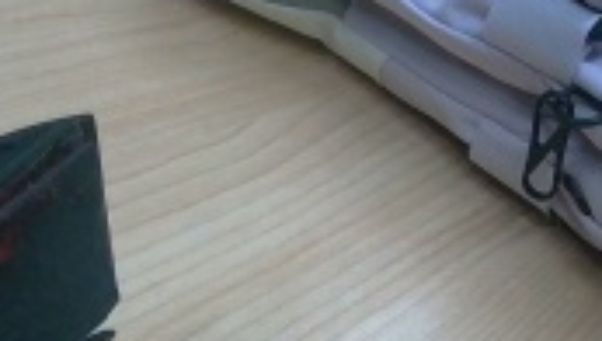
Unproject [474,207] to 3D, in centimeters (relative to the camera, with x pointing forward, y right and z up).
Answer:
(19.5, 4.6, -1.0)

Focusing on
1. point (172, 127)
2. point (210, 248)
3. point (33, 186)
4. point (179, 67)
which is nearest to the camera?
point (33, 186)

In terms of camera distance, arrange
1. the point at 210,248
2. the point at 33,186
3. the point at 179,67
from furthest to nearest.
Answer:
the point at 179,67, the point at 210,248, the point at 33,186

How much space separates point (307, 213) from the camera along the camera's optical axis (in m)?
0.192

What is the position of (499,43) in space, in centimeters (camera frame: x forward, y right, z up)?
(16.6, 4.5, 2.9)

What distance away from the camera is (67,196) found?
8.0 centimetres

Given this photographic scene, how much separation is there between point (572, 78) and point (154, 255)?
0.101m

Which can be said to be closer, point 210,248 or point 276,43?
point 210,248

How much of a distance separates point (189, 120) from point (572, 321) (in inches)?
4.71

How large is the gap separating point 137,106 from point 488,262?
11.2 centimetres

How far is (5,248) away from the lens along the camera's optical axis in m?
0.071

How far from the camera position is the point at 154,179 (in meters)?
0.201

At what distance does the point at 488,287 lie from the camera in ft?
0.567

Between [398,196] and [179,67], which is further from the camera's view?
[179,67]

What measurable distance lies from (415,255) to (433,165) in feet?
0.121

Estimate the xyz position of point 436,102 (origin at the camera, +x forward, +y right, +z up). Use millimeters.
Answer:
(203, 37, 19)

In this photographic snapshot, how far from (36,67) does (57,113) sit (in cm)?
2.7

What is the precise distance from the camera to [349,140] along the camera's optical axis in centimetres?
21.7

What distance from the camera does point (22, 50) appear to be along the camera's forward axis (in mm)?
251

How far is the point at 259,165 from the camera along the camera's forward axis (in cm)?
20.7

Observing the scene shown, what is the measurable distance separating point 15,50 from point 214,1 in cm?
7.1

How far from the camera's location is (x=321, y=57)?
0.254 m
